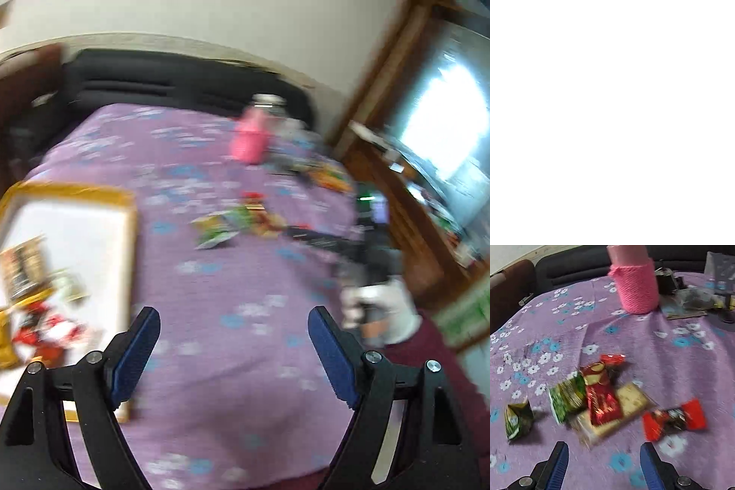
How far off is the pink knit-covered jar at 635,279 from whoever took this picture? (Unit: cm) -> 30.2
What's the range from the camera to the purple flowered cloth at 732,378? (Unit: cm) -> 18.1
How far does the small green packet at 518,419 lie from the point of view of this shot? (Unit: cm) -> 19.5
Would you say point 543,292 or the red packet at 674,420 is farther from the camera? -> point 543,292
